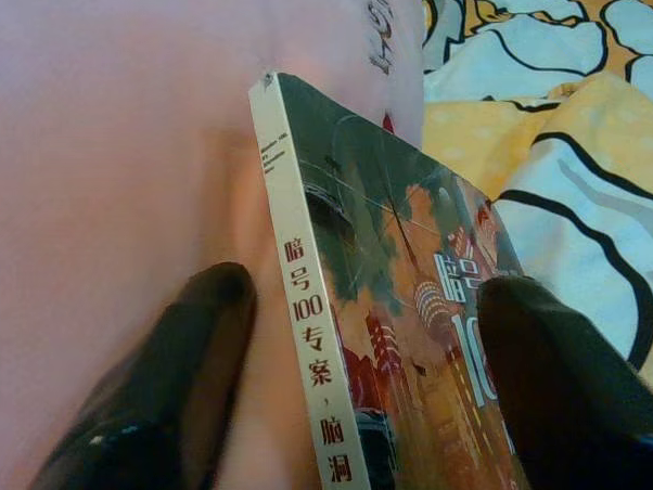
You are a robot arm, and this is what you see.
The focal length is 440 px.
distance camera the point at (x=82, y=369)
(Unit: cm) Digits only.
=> 7.7
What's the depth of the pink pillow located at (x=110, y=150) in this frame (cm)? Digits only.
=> 9.2
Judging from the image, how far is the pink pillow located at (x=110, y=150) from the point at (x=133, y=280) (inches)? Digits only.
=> 1.1
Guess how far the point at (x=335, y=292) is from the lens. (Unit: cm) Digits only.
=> 8.7
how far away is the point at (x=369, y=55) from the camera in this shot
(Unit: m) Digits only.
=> 0.166
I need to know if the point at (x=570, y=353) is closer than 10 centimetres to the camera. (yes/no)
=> yes
